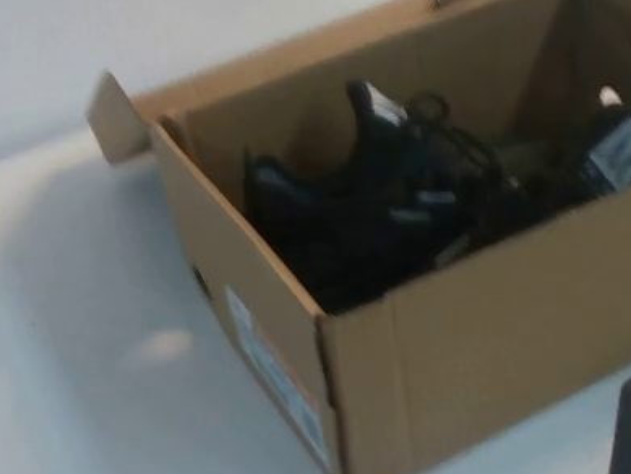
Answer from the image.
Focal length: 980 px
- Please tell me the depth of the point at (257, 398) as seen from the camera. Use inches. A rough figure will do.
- The depth is 22 in.
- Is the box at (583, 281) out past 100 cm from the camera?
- no
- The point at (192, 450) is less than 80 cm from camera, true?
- yes
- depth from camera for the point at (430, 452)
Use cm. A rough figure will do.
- The depth is 50 cm.
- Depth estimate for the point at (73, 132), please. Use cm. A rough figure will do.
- Roughly 84 cm.
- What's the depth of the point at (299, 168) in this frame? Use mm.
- I'd say 628 mm.
